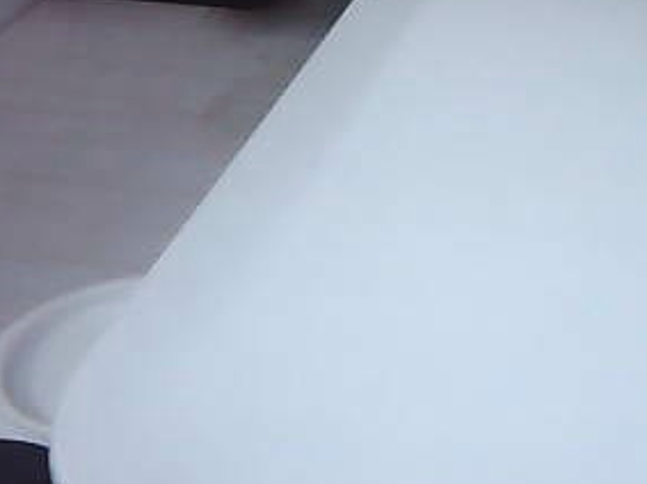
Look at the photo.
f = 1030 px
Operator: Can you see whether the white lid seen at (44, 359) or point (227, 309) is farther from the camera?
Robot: white lid seen at (44, 359)
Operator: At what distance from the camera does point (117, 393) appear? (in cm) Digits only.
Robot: 25.3
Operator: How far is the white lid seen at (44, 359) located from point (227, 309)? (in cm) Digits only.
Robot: 9.9
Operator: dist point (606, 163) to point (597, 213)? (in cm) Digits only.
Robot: 2.9
